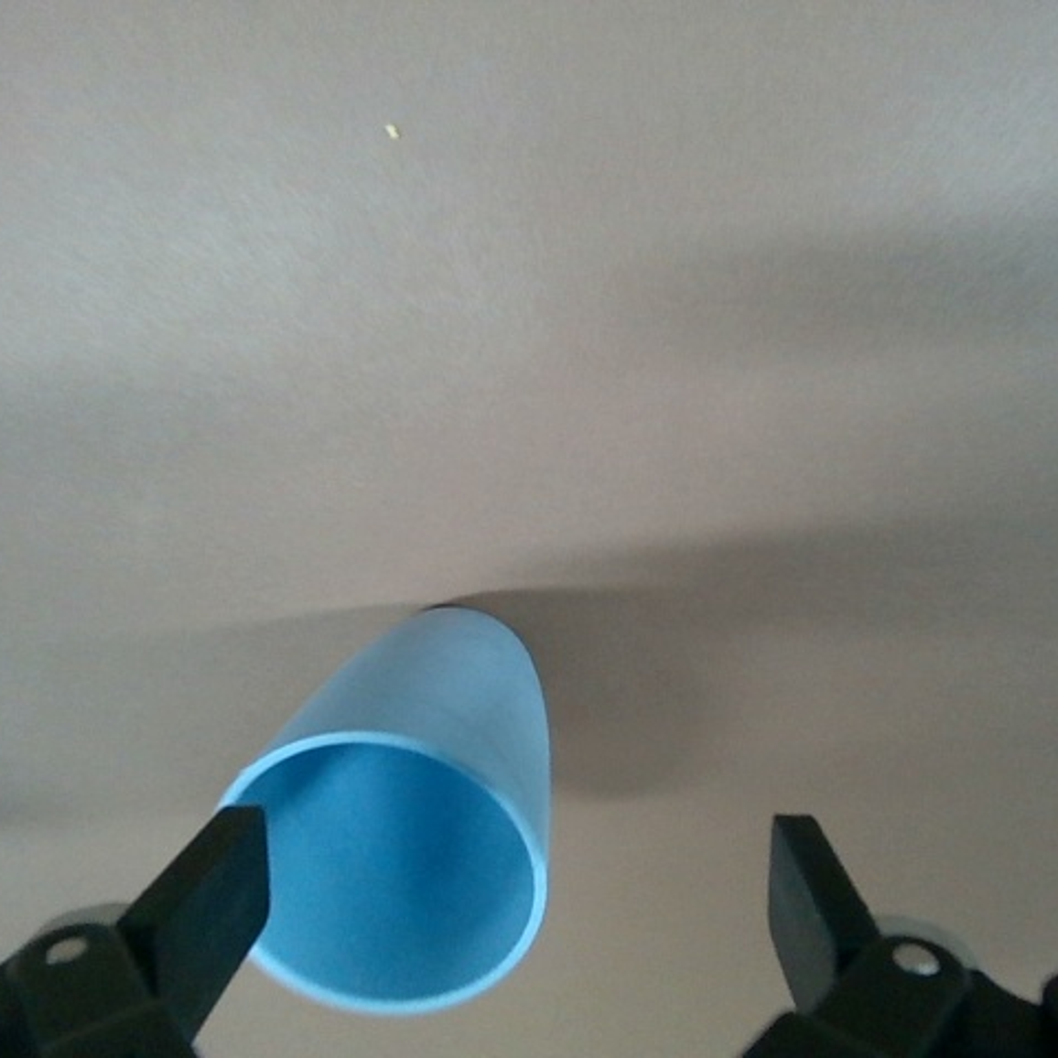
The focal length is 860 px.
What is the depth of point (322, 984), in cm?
20.8
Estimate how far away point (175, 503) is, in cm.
28.1
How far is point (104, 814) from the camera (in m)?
0.32
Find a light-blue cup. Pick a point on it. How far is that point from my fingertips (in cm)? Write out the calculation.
Where the fingertips would meet: pixel (519, 861), depth ≈ 16.4 cm
Light-blue cup: pixel (415, 818), depth ≈ 26.5 cm
Forward = object depth - fingertip depth = 26.5 - 16.4 = 10.1 cm
Right of the fingertips ≈ -3.9 cm
Down from the fingertips ≈ 2.5 cm
Straight-line distance = √(forward² + right² + down²) = √(10.1² + (-3.9)² + 2.5²) = 11.1 cm
